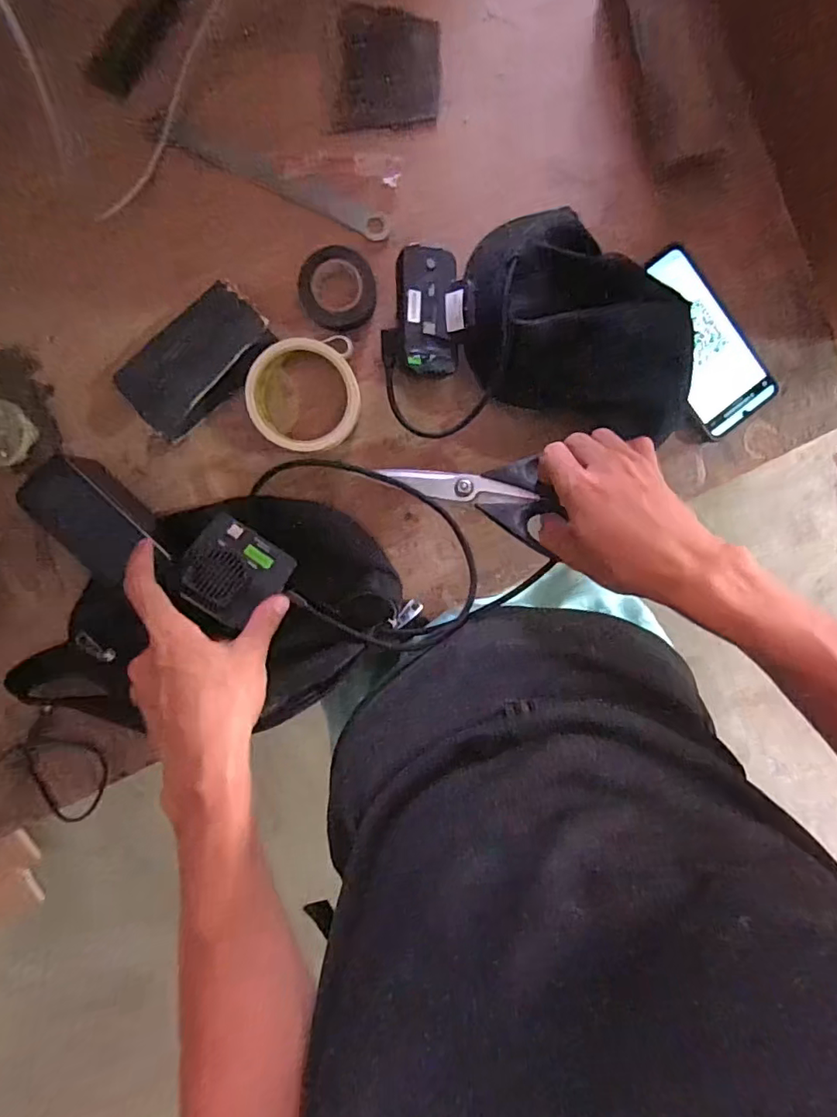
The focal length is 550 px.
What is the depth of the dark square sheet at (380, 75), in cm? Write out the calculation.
Endpoints: (386, 6), (386, 130)
Real size ≈ 10.6 cm
Size in pixels = 130 - 6 = 124 px
Depth = focal length × real size / size in pixels = 550 × 10.6 / 124 = 47.0 cm
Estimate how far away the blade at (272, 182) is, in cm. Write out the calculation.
Endpoints: (174, 131), (390, 231)
Real size ≈ 20.4 cm
Size in pixels = √((390 - 174)² + (231 - 131)²) = 238 px
Depth = focal length × real size / size in pixels = 550 × 20.4 / 238 = 47.1 cm
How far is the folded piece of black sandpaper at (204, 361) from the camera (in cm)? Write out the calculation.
Endpoints: (137, 414), (257, 310)
Real size ≈ 13.5 cm
Size in pixels = √((257 - 137)² + (414 - 310)²) = 159 px
Depth = focal length × real size / size in pixels = 550 × 13.5 / 159 = 46.7 cm
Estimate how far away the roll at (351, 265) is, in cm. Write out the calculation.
Endpoints: (336, 244), (337, 334)
Real size ≈ 7.7 cm
Size in pixels = √((337 - 336)² + (334 - 244)²) = 90 px
Depth = focal length × real size / size in pixels = 550 × 7.7 / 90 = 47.1 cm
